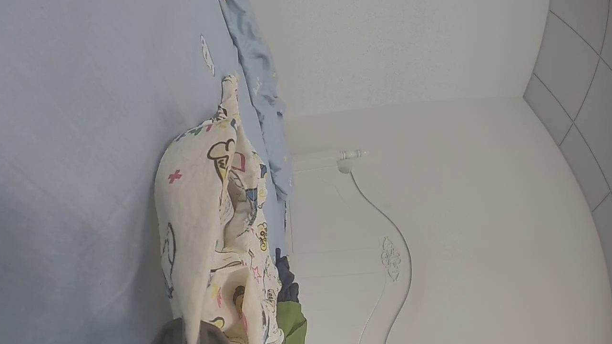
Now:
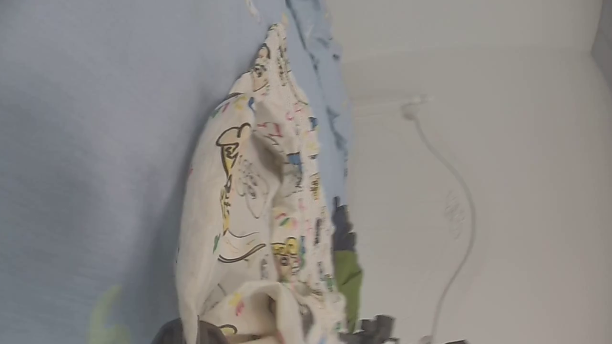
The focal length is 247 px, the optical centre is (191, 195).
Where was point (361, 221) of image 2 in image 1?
[299, 271]
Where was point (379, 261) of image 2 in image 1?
[321, 308]
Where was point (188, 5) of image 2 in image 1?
[148, 42]
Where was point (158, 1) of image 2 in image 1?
[116, 31]
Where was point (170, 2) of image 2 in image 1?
[129, 35]
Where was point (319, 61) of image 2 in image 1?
[264, 117]
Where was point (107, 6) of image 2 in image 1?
[56, 22]
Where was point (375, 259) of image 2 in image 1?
[317, 306]
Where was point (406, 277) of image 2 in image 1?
[349, 321]
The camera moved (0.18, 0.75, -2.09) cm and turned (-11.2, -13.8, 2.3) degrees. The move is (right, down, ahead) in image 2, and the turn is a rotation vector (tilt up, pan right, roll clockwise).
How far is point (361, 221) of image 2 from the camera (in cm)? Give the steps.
Same point in image 1: (299, 271)
Lens distortion: too large to triangulate
Depth by eye ~ 107.8 cm
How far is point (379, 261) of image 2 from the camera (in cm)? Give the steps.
Same point in image 1: (321, 308)
Lens distortion: too large to triangulate
Depth by eye ~ 95.9 cm
